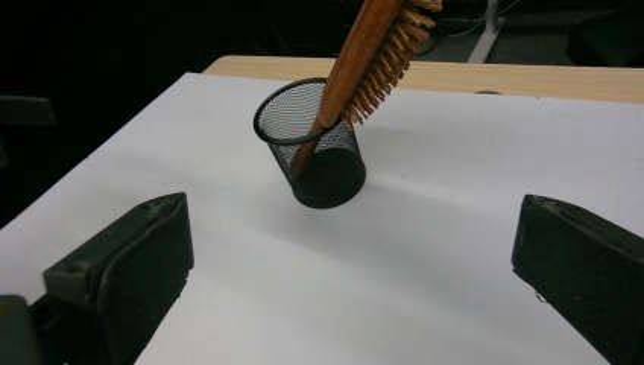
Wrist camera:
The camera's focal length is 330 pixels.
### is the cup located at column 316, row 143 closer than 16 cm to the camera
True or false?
False.

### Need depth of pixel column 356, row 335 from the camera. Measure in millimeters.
Maybe 249 mm.

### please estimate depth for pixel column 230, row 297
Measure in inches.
Somewhere near 11.8 in.

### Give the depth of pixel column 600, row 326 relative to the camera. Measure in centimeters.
Maybe 6.6 cm.

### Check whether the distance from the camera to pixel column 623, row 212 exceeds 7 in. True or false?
True.

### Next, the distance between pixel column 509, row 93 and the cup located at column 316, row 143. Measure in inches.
Somewhere around 10.8 in.

